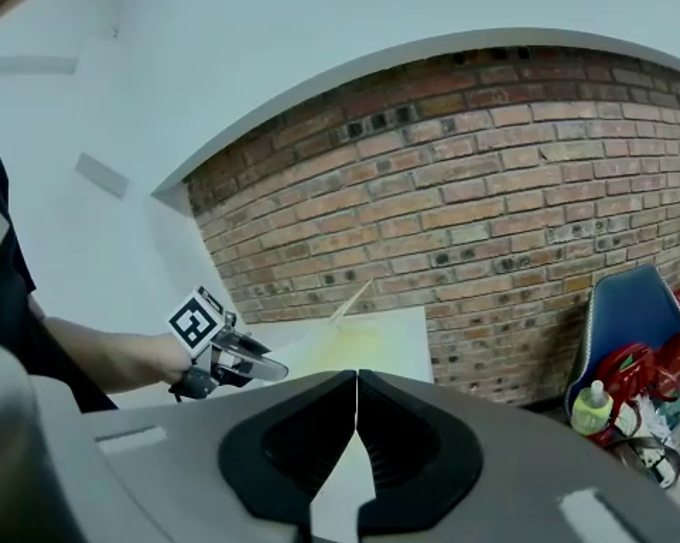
What's the distance from my viewpoint to the surface at (373, 157)? The range from the camera to the surface at (373, 157) is 52.5 cm.
Estimate the distance from the camera to the surface at (453, 249). Measured from the camera, the surface at (453, 249) is 55.6 cm away.
Please identify which of the surface at (477, 136) and the surface at (185, 242) is nearest the camera. Of the two, the surface at (477, 136) and the surface at (185, 242), the one nearest the camera is the surface at (477, 136).
What's the length of the vector from the surface at (260, 153) to the surface at (192, 144)? As the crow flies, the surface at (260, 153) to the surface at (192, 144) is 20.7 cm.
Under 80 cm from the camera, the surface at (242, 92)? Yes.
